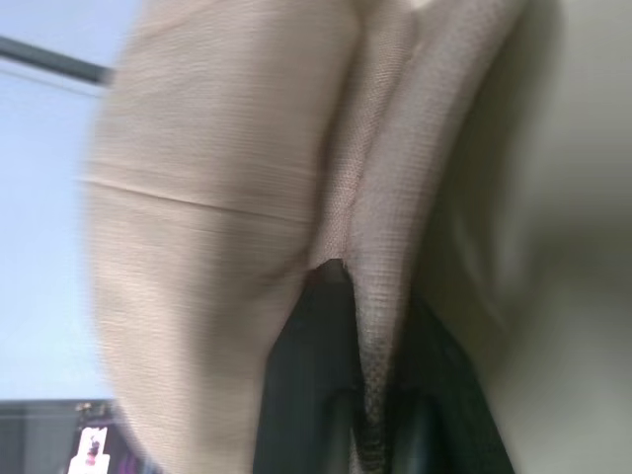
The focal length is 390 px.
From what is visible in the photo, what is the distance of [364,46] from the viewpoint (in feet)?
0.313

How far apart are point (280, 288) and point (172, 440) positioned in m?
0.047

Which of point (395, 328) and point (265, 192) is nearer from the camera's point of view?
point (395, 328)

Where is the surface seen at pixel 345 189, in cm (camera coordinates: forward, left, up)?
(9.3, -0.7, 1.2)

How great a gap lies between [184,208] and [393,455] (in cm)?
6.6

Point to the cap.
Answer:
(247, 148)

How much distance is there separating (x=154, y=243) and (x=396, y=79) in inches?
2.76

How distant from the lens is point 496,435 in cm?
5.7

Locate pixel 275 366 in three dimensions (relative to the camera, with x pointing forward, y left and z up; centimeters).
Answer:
(6.0, 0.7, -2.0)

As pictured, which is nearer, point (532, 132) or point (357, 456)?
point (357, 456)

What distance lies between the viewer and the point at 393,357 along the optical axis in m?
0.063

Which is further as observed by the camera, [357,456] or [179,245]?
[179,245]

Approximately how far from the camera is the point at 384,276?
66 mm

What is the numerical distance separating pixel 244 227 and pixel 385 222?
0.112 ft

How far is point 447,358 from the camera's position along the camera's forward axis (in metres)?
0.061

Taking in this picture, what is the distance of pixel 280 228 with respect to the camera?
9.0 cm

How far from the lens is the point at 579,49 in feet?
0.271

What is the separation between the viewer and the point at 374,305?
6.6cm
